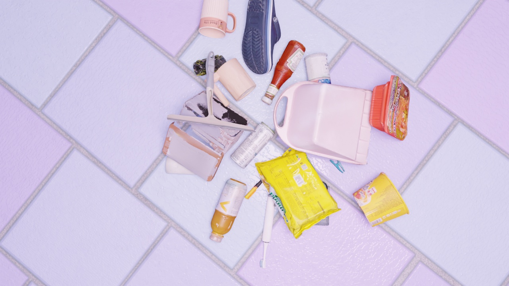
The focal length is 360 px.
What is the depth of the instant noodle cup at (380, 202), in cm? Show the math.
Endpoints: (380, 173), (406, 214)
Physical span ≈ 14.0 cm
Apparent span = √((406 − 380)² + (214 − 173)²) = 49 px
Distance from the camera = focal length × physical span ÷ apparent span = 360 × 14.0 ÷ 49 = 102.9 cm
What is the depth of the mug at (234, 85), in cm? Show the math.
Endpoints: (220, 66), (244, 97)
Physical span ≈ 11.9 cm
Apparent span = √((244 − 220)² + (97 − 66)²) = 39 px
Distance from the camera = focal length × physical span ÷ apparent span = 360 × 11.9 ÷ 39 = 109.8 cm
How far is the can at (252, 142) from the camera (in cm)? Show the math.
Endpoints: (268, 127), (236, 163)
Physical span ≈ 14.8 cm
Apparent span = √((268 − 236)² + (163 − 127)²) = 48 px
Distance from the camera = focal length × physical span ÷ apparent span = 360 × 14.8 ÷ 48 = 111.0 cm
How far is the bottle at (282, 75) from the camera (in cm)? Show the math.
Endpoints: (299, 42), (265, 103)
Physical span ≈ 21.4 cm
Apparent span = √((299 − 265)² + (103 − 42)²) = 70 px
Distance from the camera = focal length × physical span ÷ apparent span = 360 × 21.4 ÷ 70 = 110.1 cm
